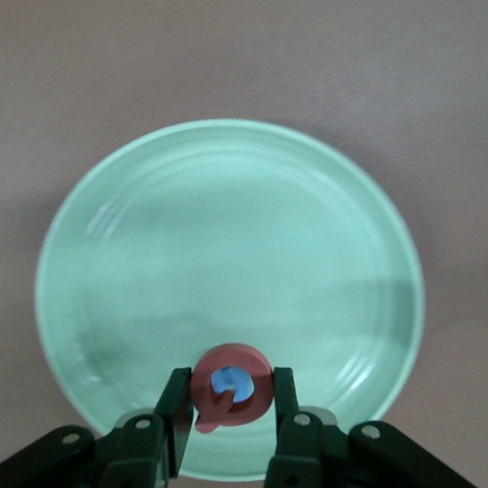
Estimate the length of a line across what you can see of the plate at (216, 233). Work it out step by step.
True span ≈ 19.2 cm
Opposite edges: (36, 277), (420, 274)
Span in pixels = √((420 - 36)² + (277 - 274)²) = 384 px
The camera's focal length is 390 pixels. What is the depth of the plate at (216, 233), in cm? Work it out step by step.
Depth = focal length · true span / span in pixels = 390 · 19.2 / 384 = 19.5 cm
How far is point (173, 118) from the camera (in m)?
0.207
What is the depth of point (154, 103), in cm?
20.6
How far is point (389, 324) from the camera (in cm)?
21.2
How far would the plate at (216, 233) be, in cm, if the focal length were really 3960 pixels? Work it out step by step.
Depth = focal length · true span / span in pixels = 3960 · 19.2 / 384 = 198.0 cm
